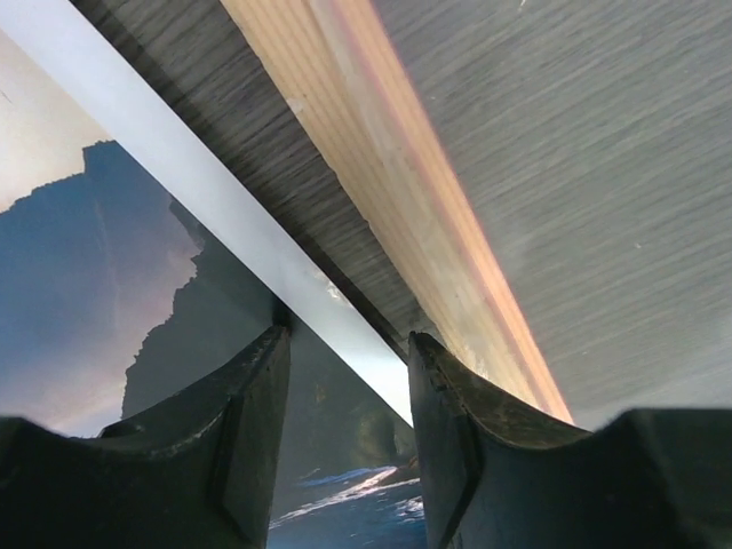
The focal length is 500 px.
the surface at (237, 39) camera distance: 10.2 cm
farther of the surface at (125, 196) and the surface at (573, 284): the surface at (573, 284)
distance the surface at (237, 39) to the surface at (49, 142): 5.2 cm
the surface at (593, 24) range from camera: 10.1 cm
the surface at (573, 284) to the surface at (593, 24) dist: 7.0 cm
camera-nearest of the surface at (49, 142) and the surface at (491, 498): the surface at (491, 498)
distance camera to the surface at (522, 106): 11.1 cm
